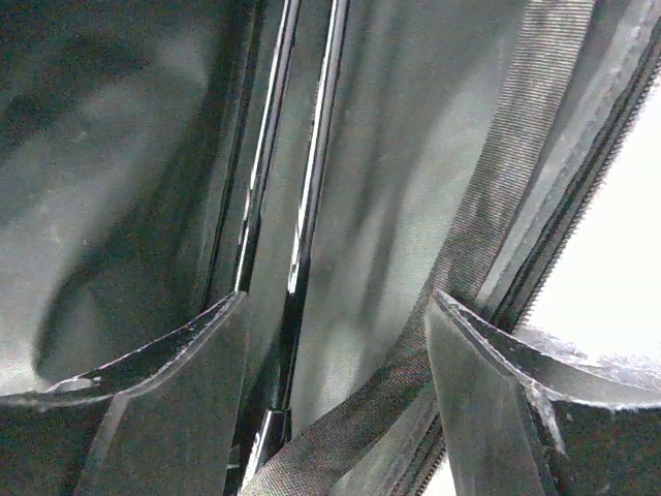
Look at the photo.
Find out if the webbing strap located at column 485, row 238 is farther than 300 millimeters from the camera no
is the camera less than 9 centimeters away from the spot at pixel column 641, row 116 no
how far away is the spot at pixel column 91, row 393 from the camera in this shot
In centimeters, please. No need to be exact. I'd say 7 centimeters.
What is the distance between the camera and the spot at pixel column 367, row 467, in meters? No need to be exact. The spot at pixel column 367, row 467 sits about 0.15 meters away.
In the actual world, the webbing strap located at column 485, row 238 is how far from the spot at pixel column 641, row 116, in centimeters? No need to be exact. Straight line: 5 centimeters.
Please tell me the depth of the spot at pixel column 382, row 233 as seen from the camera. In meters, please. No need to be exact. Roughly 0.16 meters.
